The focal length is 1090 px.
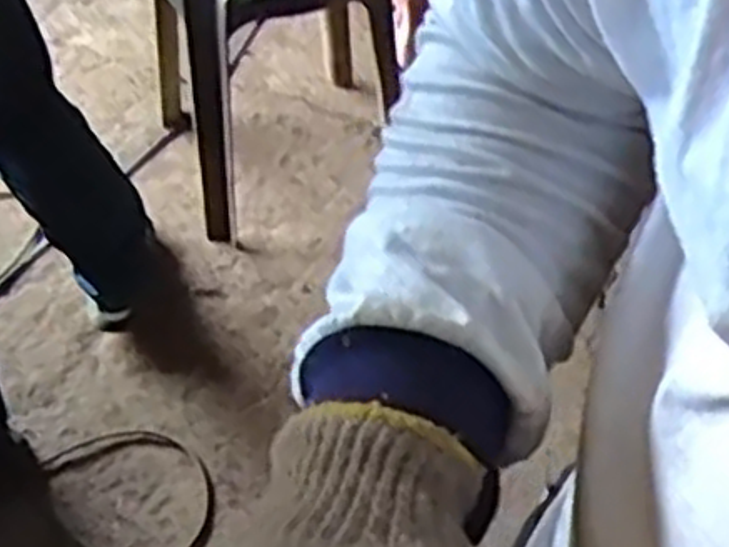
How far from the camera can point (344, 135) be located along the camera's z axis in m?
1.823

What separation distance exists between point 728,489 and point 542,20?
0.156 m

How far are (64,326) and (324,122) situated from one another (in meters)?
0.570

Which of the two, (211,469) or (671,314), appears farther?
(211,469)

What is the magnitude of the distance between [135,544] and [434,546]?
3.775ft

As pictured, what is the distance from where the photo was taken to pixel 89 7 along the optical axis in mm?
2011

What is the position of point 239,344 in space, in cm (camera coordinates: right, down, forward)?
(-17.6, 10.1, 155.0)

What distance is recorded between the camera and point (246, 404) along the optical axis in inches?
58.71

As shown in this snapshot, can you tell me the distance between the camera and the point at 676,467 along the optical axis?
305mm

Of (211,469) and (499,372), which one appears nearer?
(499,372)

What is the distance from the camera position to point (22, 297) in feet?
5.240

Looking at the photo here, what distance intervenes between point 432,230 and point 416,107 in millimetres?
61

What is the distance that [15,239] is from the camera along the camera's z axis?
1656 millimetres

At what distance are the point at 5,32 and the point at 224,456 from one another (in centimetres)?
58.8

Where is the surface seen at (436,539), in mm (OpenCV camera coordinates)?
(19, 69, 280)

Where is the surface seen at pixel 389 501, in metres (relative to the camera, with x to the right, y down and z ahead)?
(0.007, 0.060, 0.286)

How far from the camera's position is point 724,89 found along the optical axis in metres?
0.240

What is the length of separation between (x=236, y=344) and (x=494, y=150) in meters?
1.221

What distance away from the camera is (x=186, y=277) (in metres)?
1.626

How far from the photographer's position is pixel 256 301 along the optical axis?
1600 millimetres
